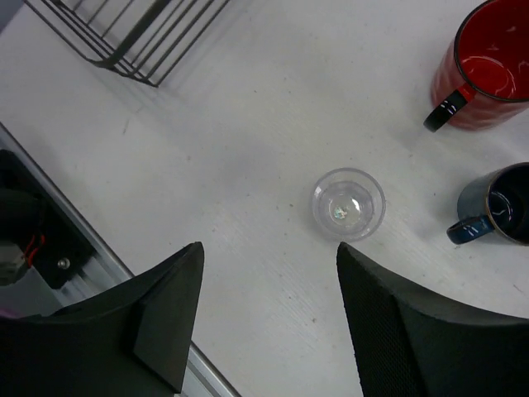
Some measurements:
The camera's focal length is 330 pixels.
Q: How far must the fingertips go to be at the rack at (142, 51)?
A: 14.7 inches
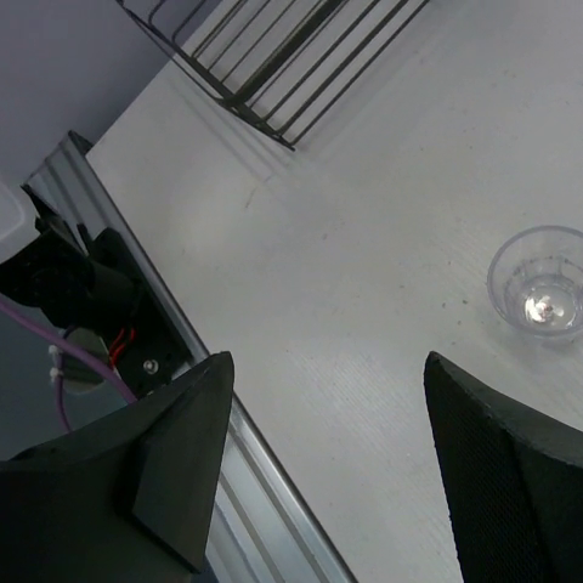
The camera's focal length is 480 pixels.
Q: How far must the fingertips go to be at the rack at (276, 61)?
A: 10.8 inches
